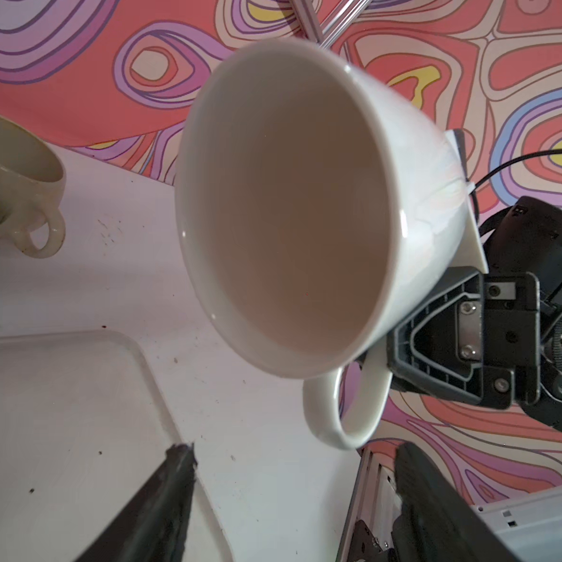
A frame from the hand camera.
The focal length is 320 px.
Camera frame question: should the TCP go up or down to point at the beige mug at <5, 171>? up
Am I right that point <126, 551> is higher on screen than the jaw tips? no
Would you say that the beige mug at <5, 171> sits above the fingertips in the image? yes
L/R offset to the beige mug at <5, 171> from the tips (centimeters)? left by 24.8
